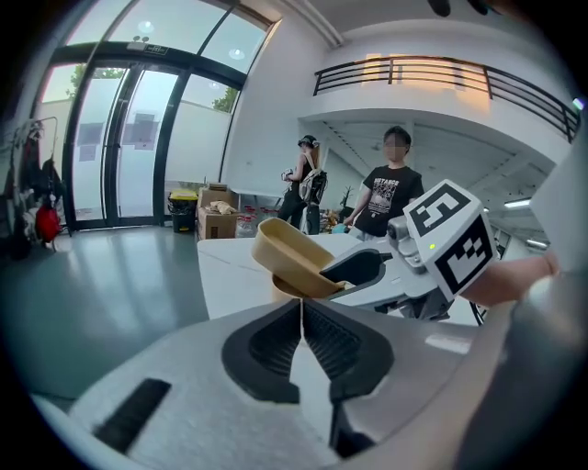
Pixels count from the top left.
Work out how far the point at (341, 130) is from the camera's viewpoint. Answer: 2.82 metres
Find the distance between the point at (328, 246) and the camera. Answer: 0.51 metres
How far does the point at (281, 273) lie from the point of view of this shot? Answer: 0.19 metres
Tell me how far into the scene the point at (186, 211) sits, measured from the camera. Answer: 1.56 metres
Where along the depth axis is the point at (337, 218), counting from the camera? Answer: 4.64 metres
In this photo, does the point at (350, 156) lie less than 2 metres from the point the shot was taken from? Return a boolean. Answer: false
